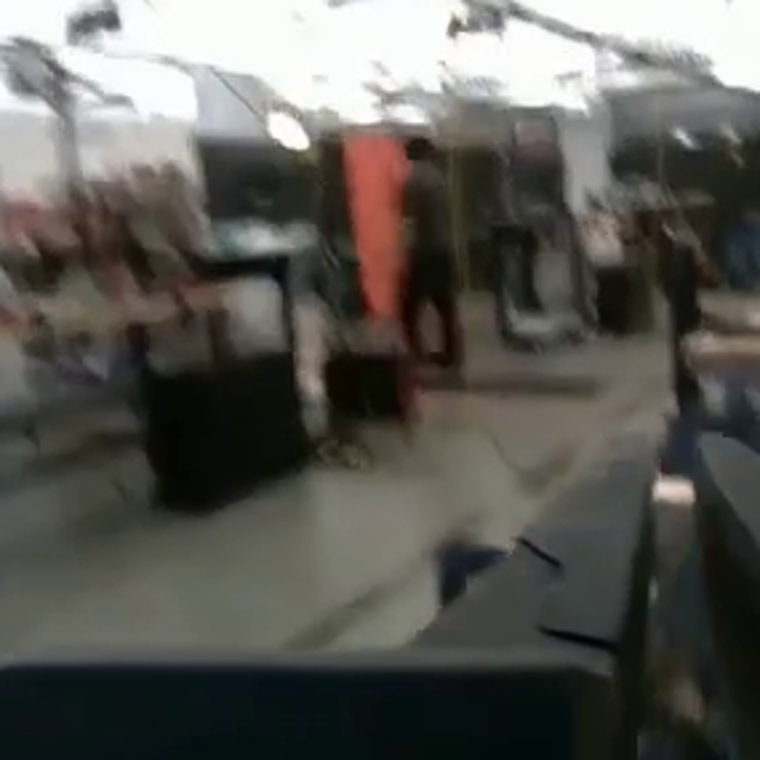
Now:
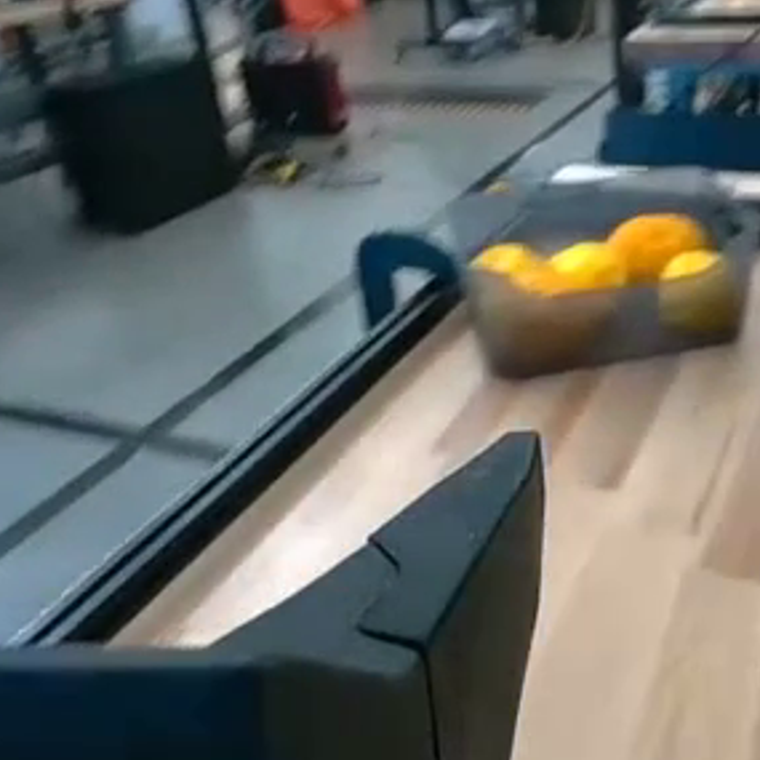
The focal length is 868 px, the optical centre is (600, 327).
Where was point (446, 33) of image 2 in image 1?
[514, 328]
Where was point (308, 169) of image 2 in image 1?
[372, 454]
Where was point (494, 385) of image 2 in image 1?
hidden
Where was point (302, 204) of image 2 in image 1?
[365, 487]
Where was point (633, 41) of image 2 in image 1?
[691, 350]
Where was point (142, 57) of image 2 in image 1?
[237, 350]
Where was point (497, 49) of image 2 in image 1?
[562, 343]
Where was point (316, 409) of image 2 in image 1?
hidden
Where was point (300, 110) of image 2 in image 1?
[372, 398]
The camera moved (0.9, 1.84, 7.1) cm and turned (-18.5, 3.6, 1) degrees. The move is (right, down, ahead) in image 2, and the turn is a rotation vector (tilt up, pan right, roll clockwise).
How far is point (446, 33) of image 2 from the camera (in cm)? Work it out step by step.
In image 1: (514, 328)
Lens distortion: small
Without the rotation = (514, 328) rotated by (18.5, -3.6, -1) degrees = (449, 38)
Parallax in y = 38 - 33 = 5 px, too small to triangulate
Depth by eye: about 551.6 cm
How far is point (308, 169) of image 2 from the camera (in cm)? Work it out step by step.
In image 1: (372, 454)
Lens distortion: small
Without the rotation = (372, 454) rotated by (18.5, -3.6, -1) degrees = (311, 175)
Parallax in y = 175 - 169 = 6 px, too small to triangulate
Depth by eye: about 401.4 cm
